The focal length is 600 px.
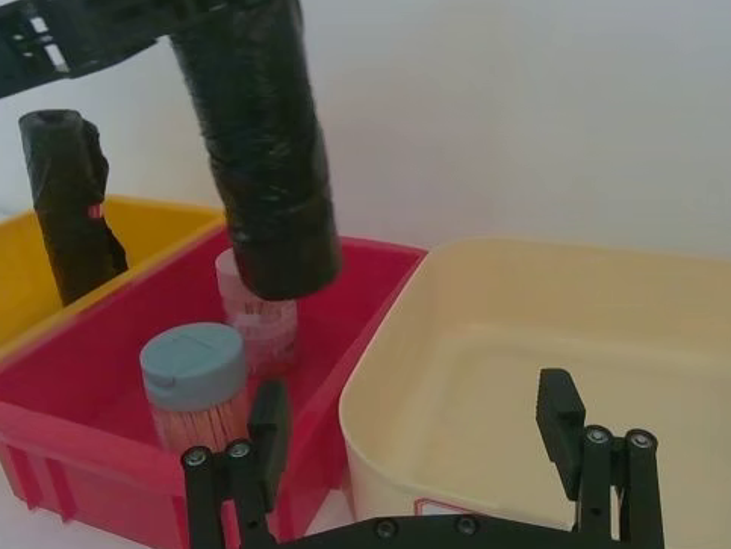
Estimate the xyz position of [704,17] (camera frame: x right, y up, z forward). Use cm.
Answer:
(22.5, 17.1, 37.9)

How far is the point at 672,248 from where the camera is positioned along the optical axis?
45.5 centimetres

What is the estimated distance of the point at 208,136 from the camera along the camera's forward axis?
22.8 cm

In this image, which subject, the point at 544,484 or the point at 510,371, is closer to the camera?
the point at 544,484

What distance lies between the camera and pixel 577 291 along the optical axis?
0.42 meters

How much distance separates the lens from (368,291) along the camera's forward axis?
0.45 meters

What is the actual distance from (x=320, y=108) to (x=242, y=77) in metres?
0.31

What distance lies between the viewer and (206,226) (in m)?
0.48

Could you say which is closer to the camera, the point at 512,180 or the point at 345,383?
the point at 345,383

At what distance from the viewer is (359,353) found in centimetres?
31.3

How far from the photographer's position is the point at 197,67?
0.21 metres

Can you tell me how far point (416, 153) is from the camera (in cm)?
49.9

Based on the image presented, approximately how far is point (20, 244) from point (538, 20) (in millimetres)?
453

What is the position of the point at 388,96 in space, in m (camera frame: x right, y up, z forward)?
(0.019, 0.147, 0.487)

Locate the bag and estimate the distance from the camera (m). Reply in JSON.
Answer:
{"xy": [262, 115], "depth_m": 0.218}

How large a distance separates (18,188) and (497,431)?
0.61 metres

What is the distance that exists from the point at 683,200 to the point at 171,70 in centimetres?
45.4

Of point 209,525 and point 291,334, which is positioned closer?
point 209,525
